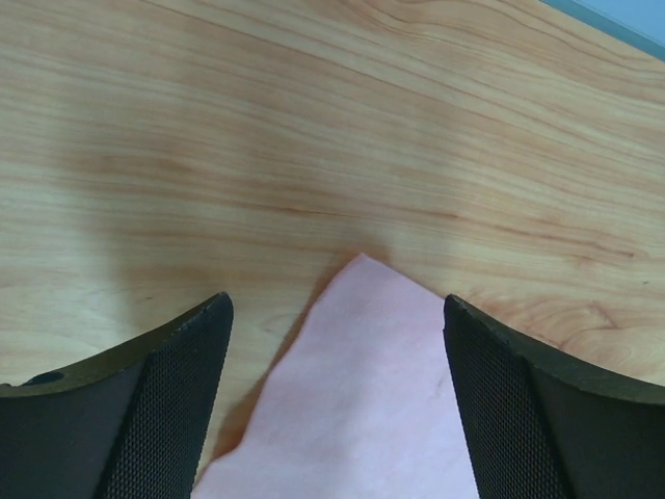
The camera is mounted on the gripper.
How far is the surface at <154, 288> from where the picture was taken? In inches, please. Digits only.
6
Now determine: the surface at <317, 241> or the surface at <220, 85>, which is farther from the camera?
surface at <317, 241>
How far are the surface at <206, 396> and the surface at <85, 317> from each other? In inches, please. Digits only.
2
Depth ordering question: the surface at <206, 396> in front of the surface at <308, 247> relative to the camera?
yes
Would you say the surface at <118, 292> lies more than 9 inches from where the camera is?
no
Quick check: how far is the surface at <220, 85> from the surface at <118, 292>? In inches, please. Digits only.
3
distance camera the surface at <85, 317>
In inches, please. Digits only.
5
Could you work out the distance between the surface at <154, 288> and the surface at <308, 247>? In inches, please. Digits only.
2
